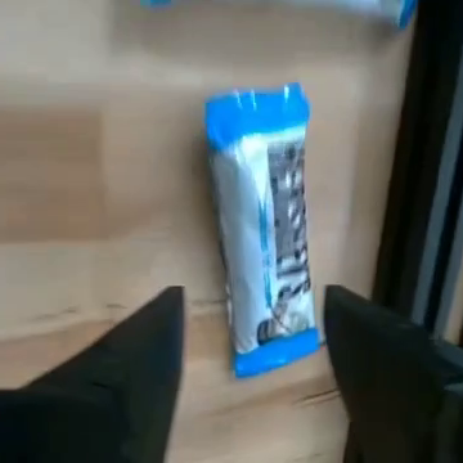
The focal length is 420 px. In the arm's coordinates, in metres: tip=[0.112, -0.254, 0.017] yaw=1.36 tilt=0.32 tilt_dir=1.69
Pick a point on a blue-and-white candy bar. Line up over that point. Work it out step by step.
Blue-and-white candy bar: at (266, 232)
Where the gripper would land: (233, 274)
Offset right in the picture: about 0.009 m
Offset up in the picture: about 0.013 m
Picture right, in the arm's axes = (cos(yaw), sin(yaw)) = (cos(1.36), sin(1.36)) = (0.209, 0.978)
Picture up, in the arm's axes = (-sin(yaw), cos(yaw)) = (-0.978, 0.209)
Move = offset right * picture right + offset up * picture up = 0.009 * (0.209, 0.978) + 0.013 * (-0.978, 0.209) = (-0.011, 0.012) m
Goal = tip + move = (0.112, -0.254) + (-0.011, 0.012) = (0.101, -0.242) m
Distance to move = sqrt((-0.011)^2 + 0.012^2) = 0.016 m
Lined up before moving (within 0.02 m)? 0.016 < 0.02, so yes
